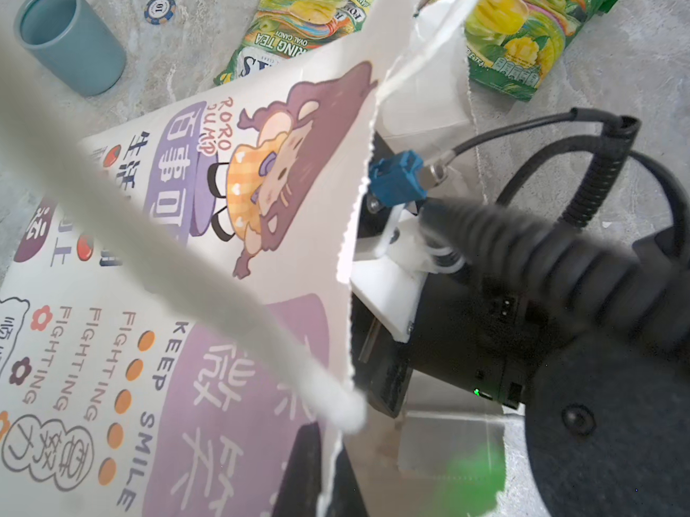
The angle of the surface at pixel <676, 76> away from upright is 90 degrees.
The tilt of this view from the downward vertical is 14 degrees.
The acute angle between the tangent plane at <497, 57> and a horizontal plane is 18 degrees.
